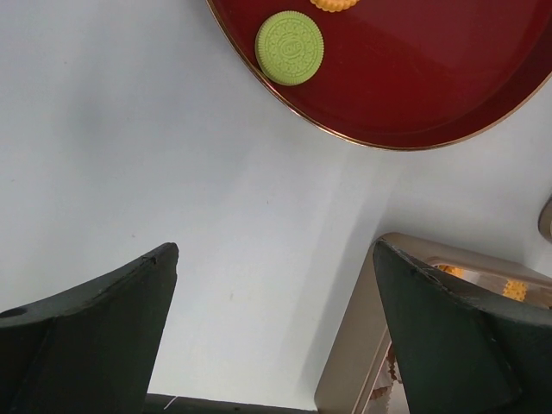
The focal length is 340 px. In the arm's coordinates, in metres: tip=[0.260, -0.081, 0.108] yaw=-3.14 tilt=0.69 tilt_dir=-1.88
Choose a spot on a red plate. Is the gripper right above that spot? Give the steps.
Red plate: at (414, 78)
Where the gripper would land: (242, 204)
Offset right in the image ≈ 0.129 m
Offset up in the image ≈ 0.089 m
Image right, in the arm's axes = (cos(yaw), sin(yaw)) = (cos(-3.14), sin(-3.14)) = (-1.000, -0.002)
Image up, in the arm's axes = (-sin(yaw), cos(yaw)) = (0.002, -1.000)
Move = offset right · image right + offset up · image up = 0.129 · (-1.000, -0.002) + 0.089 · (0.002, -1.000) = (-0.129, -0.089) m
New position = tip + move = (0.260, -0.081) + (-0.129, -0.089) = (0.131, -0.170) m
Length of the move = √((-0.129)² + (-0.089)²) = 0.157 m
Lined up (within 0.02 m)? 0.157 ≥ 0.02, so no
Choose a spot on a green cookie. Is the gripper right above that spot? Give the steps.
Green cookie: at (289, 48)
Where the gripper would land: (242, 204)
Offset right in the image ≈ 0.031 m
Offset up in the image ≈ 0.102 m
Image right, in the arm's axes = (cos(yaw), sin(yaw)) = (cos(-3.14), sin(-3.14)) = (-1.000, -0.002)
Image up, in the arm's axes = (-sin(yaw), cos(yaw)) = (0.002, -1.000)
Move = offset right · image right + offset up · image up = 0.031 · (-1.000, -0.002) + 0.102 · (0.002, -1.000) = (-0.031, -0.102) m
New position = tip + move = (0.260, -0.081) + (-0.031, -0.102) = (0.229, -0.183) m
Length of the move = √((-0.031)² + (-0.102)²) = 0.107 m
Lined up (within 0.02 m)? 0.107 ≥ 0.02, so no
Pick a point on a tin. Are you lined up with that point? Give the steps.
Tin: at (349, 346)
Where the gripper would land: (242, 204)
Offset right in the image ≈ 0.080 m
Offset up in the image ≈ -0.118 m
Image right, in the arm's axes = (cos(yaw), sin(yaw)) = (cos(-3.14), sin(-3.14)) = (-1.000, -0.002)
Image up, in the arm's axes = (-sin(yaw), cos(yaw)) = (0.002, -1.000)
Move = offset right · image right + offset up · image up = 0.080 · (-1.000, -0.002) + (-0.118) · (0.002, -1.000) = (-0.080, 0.118) m
New position = tip + move = (0.260, -0.081) + (-0.080, 0.118) = (0.180, 0.037) m
Length of the move = √((-0.080)² + 0.118²) = 0.143 m
Lined up (within 0.02 m)? 0.143 ≥ 0.02, so no
